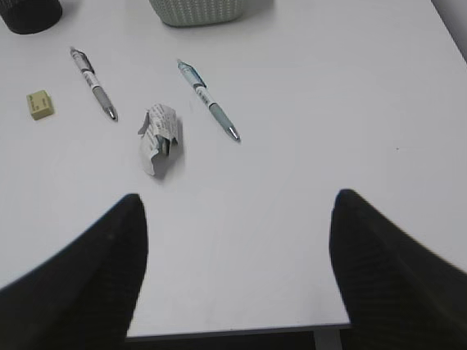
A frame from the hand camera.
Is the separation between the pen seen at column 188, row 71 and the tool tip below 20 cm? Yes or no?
no

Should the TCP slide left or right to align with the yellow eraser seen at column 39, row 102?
In the photo, the yellow eraser seen at column 39, row 102 is found to the left of the gripper.

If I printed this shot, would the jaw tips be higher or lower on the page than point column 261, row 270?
In the shot, the jaw tips appear higher than point column 261, row 270.

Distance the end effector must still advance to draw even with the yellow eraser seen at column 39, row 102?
The approach-axis offset between the TCP and the yellow eraser seen at column 39, row 102 is 33.9 cm.

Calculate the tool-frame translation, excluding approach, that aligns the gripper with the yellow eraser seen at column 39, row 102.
The in-plane displacement from the gripper axis to the yellow eraser seen at column 39, row 102 amounts to 21.9 cm to the left and 7.9 cm down.

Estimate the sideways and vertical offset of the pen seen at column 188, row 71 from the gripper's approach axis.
In the gripper frame, pointing the fingers straight at the pen seen at column 188, row 71 calls for a shift of 5.4 cm to the left and 5.3 cm down.

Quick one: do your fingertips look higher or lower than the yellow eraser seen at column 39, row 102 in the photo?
The fingertips are lower in the photo.

